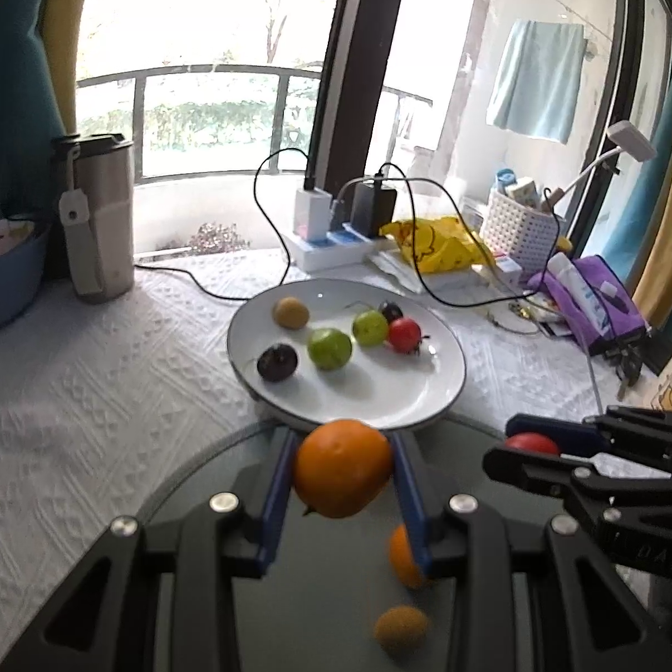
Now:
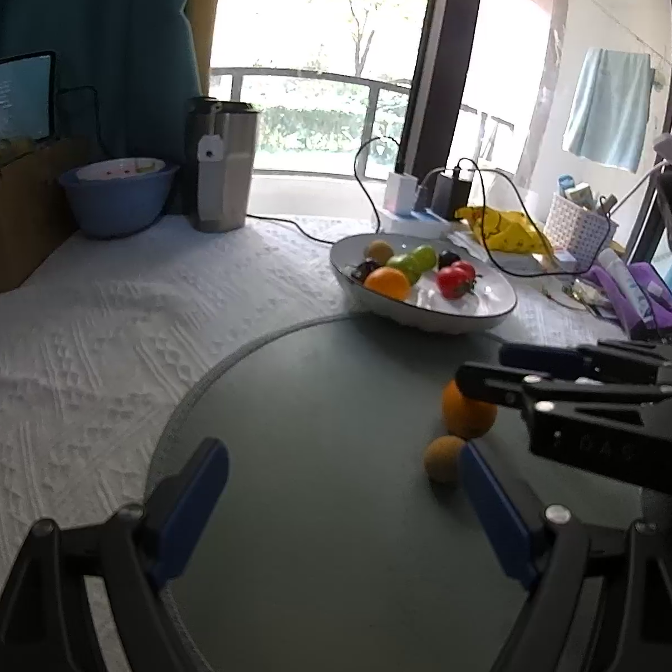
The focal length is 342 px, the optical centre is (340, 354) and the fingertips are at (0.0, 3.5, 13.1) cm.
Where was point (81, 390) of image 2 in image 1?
[3, 578]
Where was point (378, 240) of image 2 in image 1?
[288, 296]
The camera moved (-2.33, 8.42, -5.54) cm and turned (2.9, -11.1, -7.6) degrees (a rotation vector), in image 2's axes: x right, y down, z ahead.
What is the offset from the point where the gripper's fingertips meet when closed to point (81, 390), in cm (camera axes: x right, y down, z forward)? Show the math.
In image 1: (3, 578)
Lens distortion: too large to triangulate
Estimated depth ≈ 16.9 cm
Right of the camera ≈ -16.4 cm
Down from the camera ≈ 2.3 cm
From the fingertips = (right, down, depth) - fingertips = (-16.4, 2.3, 16.9) - (0.0, 3.5, 13.1) = (-16.4, -1.2, 3.8) cm
Would the fingertips close on that exact spot? no
